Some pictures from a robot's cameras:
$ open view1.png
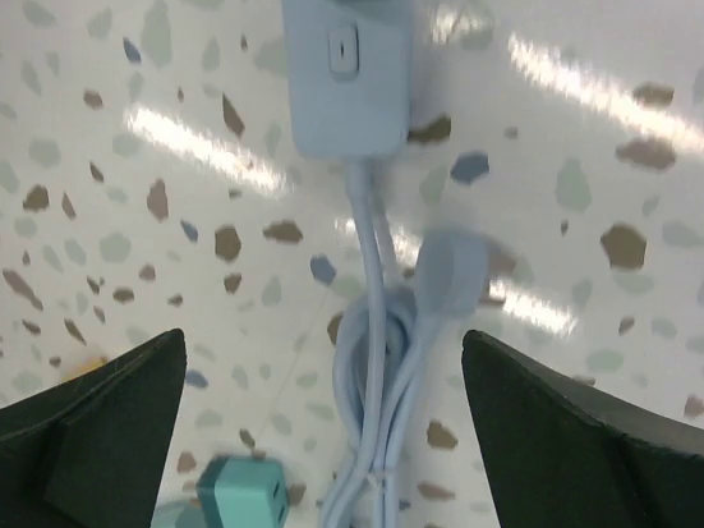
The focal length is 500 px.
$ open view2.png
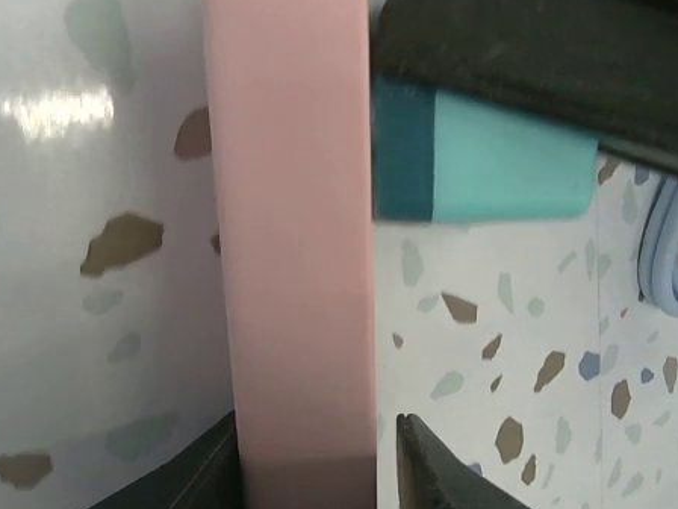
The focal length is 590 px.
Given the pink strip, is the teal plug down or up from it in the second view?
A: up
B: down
B
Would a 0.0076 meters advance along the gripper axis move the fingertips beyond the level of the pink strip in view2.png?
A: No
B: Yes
A
